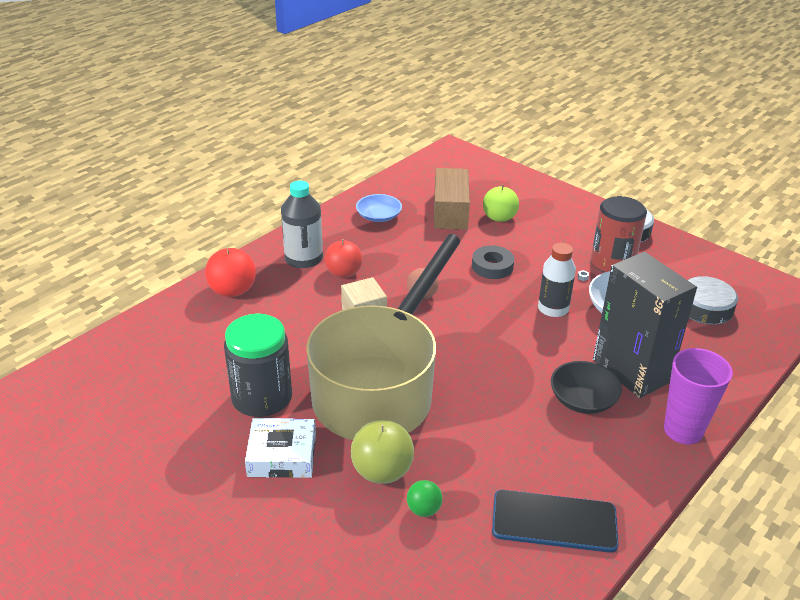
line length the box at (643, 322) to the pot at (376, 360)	0.38 meters.
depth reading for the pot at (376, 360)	1.28 meters.
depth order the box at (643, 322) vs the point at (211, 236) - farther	The point at (211, 236).
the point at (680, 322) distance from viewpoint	1.18 meters.
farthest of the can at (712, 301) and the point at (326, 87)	The point at (326, 87).
